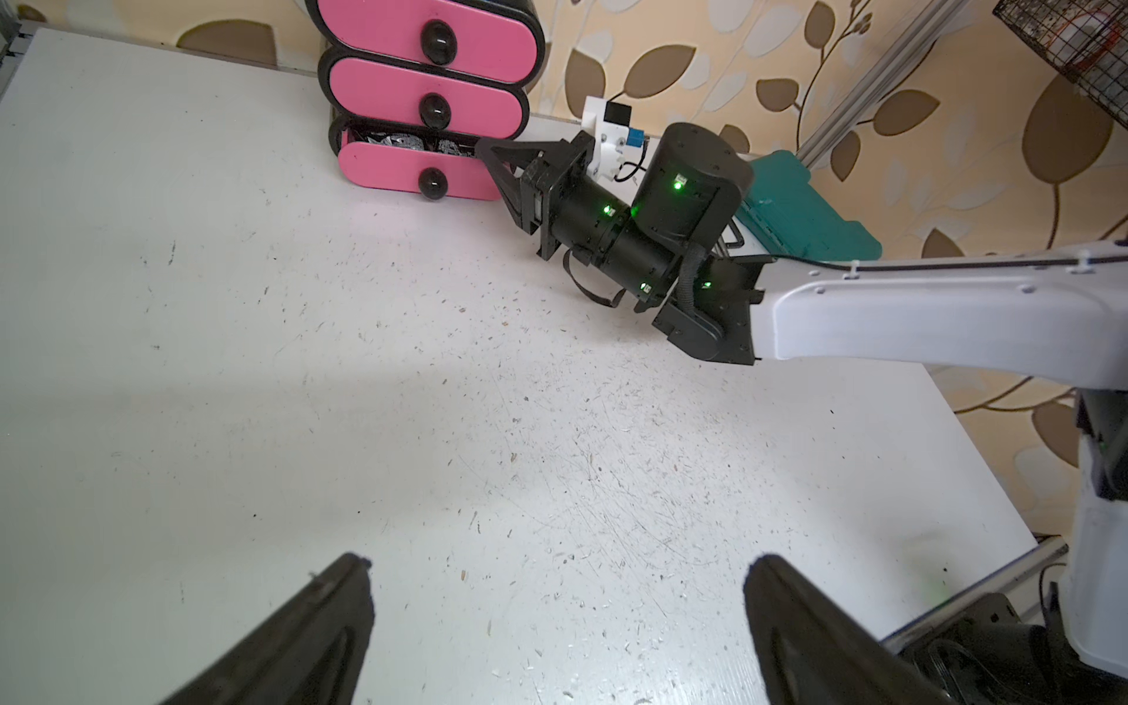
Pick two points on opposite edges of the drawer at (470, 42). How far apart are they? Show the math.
Real size ≈ 17.6 cm
Opposite edges: (338, 42), (544, 42)
Apparent size = 544 - 338 = 206 px
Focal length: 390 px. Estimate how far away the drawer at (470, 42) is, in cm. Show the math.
Depth = focal length × real size / apparent size = 390 × 17.6 / 206 = 33.3 cm
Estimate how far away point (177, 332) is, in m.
0.310
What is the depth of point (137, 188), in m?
0.351
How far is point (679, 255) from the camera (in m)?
0.308
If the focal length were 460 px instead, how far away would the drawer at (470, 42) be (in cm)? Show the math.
Depth = focal length × real size / apparent size = 460 × 17.6 / 206 = 39.3 cm
